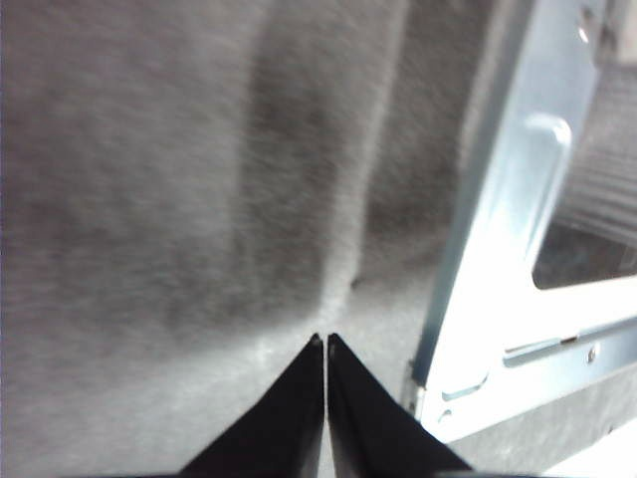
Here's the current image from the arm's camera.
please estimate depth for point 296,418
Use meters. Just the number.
0.080
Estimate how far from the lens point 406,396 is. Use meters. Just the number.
0.120
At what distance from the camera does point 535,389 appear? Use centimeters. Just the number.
14.5
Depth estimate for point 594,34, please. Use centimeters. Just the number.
10.2
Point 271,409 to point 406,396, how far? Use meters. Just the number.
0.050
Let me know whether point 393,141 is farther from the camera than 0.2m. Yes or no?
No.
